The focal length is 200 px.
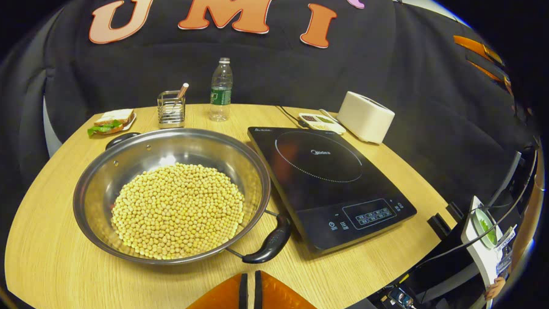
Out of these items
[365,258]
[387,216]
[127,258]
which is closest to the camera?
[127,258]

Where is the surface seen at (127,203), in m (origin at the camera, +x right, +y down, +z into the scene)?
(-0.222, 0.077, 0.224)

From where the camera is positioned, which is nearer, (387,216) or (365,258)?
(365,258)

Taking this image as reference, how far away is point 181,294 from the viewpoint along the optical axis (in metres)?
0.152

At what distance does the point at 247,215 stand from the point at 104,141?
1.521 feet

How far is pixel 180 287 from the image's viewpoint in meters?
0.160

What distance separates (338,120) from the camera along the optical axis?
2.601ft

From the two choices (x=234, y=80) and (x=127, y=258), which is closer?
(x=127, y=258)

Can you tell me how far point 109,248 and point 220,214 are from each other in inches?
6.56

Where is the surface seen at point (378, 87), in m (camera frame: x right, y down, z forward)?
(0.618, -0.469, 0.977)

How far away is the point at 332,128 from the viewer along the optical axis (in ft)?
2.189

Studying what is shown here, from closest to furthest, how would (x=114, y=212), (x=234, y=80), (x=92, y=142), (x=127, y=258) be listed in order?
1. (x=127, y=258)
2. (x=114, y=212)
3. (x=92, y=142)
4. (x=234, y=80)

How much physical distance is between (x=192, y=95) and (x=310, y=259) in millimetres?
800

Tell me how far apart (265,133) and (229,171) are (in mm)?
160

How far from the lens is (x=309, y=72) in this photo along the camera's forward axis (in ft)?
2.748

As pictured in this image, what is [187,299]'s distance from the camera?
14.8 cm

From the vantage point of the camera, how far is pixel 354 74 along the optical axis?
0.890 m

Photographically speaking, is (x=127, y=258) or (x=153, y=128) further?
(x=153, y=128)

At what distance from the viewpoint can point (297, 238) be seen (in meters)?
0.271

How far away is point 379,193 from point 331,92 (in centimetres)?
75.3

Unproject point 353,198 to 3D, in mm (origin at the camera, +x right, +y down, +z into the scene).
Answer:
(137, 80, 308)

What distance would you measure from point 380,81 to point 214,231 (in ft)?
3.902

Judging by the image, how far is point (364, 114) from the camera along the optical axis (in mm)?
648
